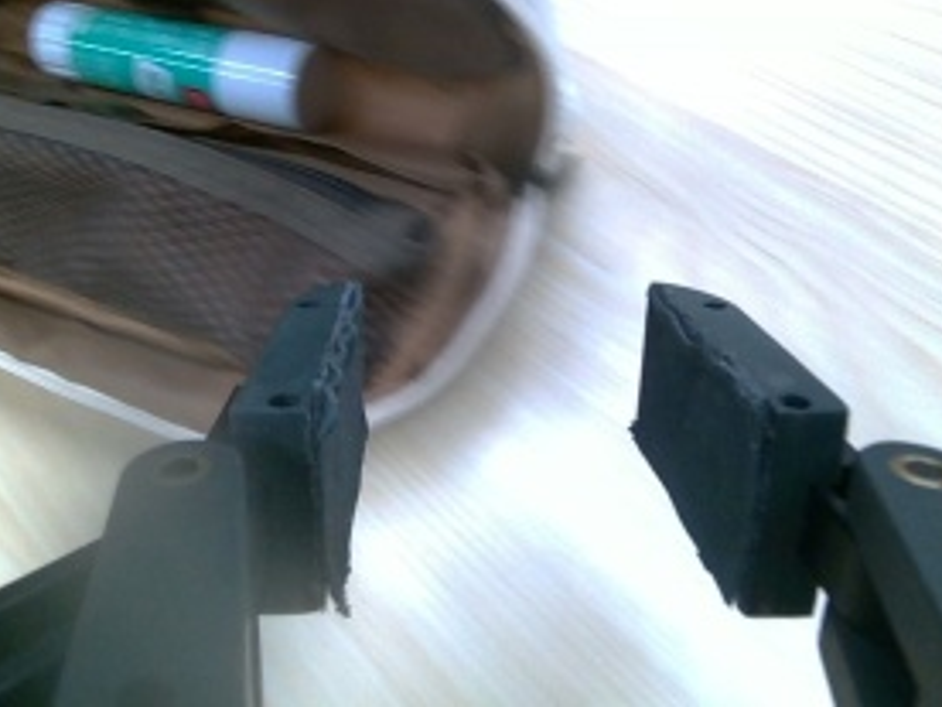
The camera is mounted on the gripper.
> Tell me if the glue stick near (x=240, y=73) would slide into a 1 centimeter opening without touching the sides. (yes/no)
No
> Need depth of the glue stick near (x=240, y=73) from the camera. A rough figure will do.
The distance between the lens and the glue stick near (x=240, y=73) is 8 inches.
